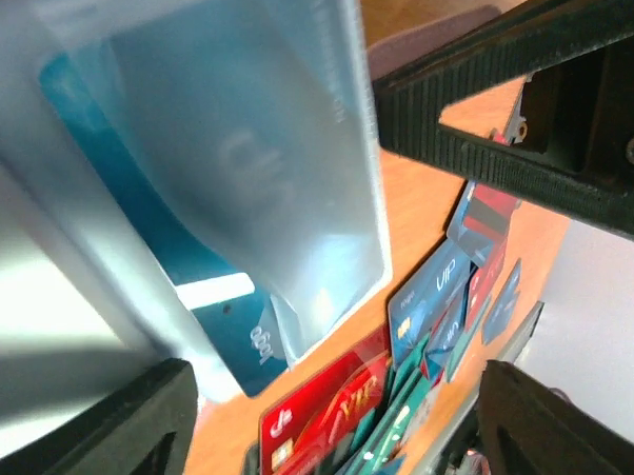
- Tell me whether the jaws would still fall short of the card located at (305,428) once pushed 2.1cm along their axis. Write 1 for yes and 0 for no.
- 1
- Would you say the card located at (305,428) is left or right of the gripper?
- left
